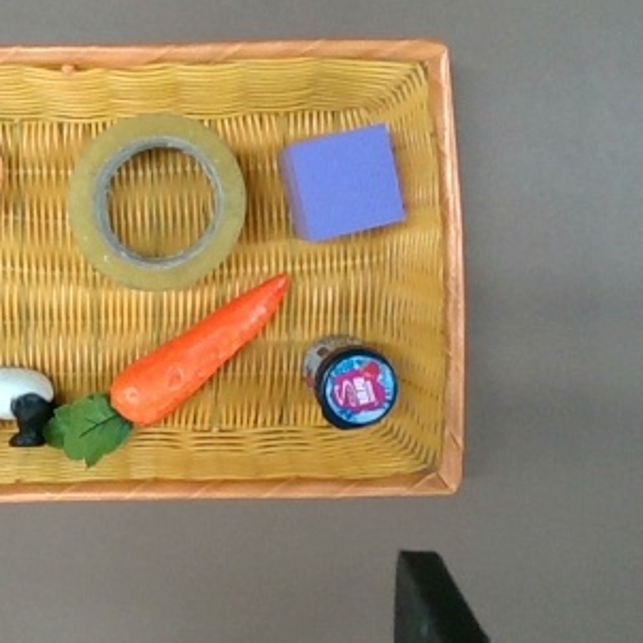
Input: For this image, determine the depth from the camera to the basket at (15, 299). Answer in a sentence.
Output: I'd estimate 56.9 cm.
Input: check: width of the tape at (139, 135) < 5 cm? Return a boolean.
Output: False
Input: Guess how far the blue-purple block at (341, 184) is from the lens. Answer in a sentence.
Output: The blue-purple block at (341, 184) sits about 50.5 cm away.
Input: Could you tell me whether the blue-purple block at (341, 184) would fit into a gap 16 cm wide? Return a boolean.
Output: True
